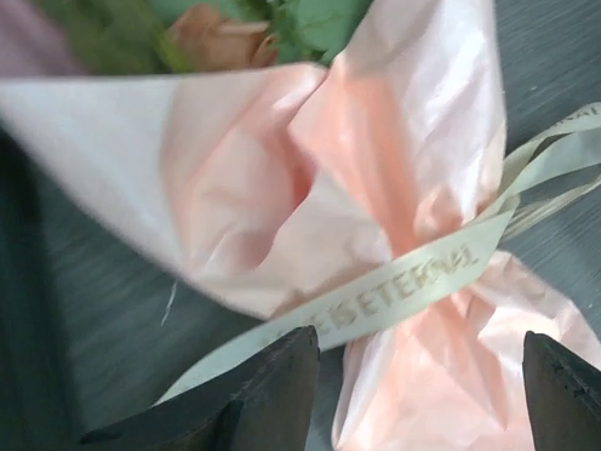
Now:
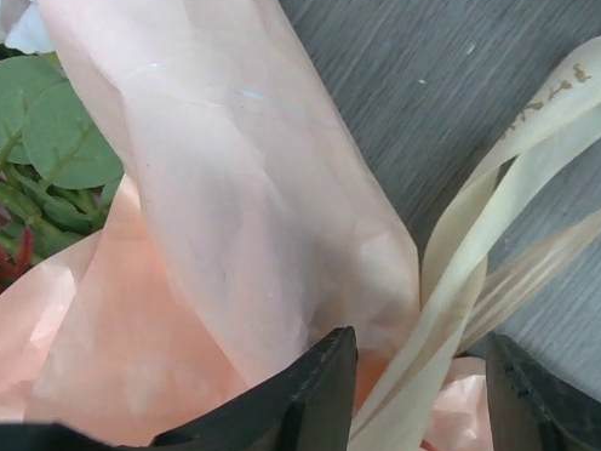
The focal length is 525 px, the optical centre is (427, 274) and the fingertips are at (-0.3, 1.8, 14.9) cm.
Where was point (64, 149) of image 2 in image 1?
[317, 19]
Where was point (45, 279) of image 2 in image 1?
[300, 75]
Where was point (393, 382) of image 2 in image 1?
[484, 217]
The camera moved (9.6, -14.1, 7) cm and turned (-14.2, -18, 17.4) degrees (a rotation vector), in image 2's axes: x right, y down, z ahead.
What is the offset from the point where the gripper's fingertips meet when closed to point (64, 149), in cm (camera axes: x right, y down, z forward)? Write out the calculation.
In image 1: (317, 19)
Lens distortion: small
With the camera's turn undone = (317, 19) rotated by (14.2, 18, -17.4) degrees = (377, -123)
Disparity in x = 377 - 64 = 313 px
Pixels from centre = 377 - 427 = -50 px
Depth = (focal length * move right - pixels from centre * move ahead) / disparity = (525 * 9.6 - (-50) * 7) / 313 = (5040 - (-350)) / 313 = 5390 / 313 = 17.2 cm
Right of the camera = (x - centre x) * depth / focal length = (64 - 427) * 17.2 / 525 = -11.9 cm
Down from the camera = (y - centre y) * depth / focal length = (149 - 274) * 17.2 / 525 = -4.1 cm
Offset = (right, down, depth) - fingertips = (-11.9, -4.1, 17.2) - (-0.3, 1.8, 14.9) = (-11.6, -5.9, 2.3) cm
If I closed now, would that point be between the fingertips? no
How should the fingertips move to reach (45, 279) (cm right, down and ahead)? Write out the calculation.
In image 1: (300, 75)
Lens distortion: small
With the camera's turn undone = (300, 75) rotated by (14.2, 18, -17.4) degrees = (382, -49)
Disparity in x = 382 - 45 = 337 px
Pixels from centre = 382 - 427 = -45 px
Depth = (focal length * move right - pixels from centre * move ahead) / disparity = (525 * 9.6 - (-45) * 7) / 337 = (5040 - (-315)) / 337 = 5355 / 337 = 15.9 cm
Right of the camera = (x - centre x) * depth / focal length = (45 - 427) * 15.9 / 525 = -11.6 cm
Down from the camera = (y - centre y) * depth / focal length = (279 - 274) * 15.9 / 525 = 0.2 cm
Offset = (right, down, depth) - fingertips = (-11.6, 0.2, 15.9) - (-0.3, 1.8, 14.9) = (-11.3, -1.6, 1.0) cm
If I closed now, would that point be between the fingertips? no
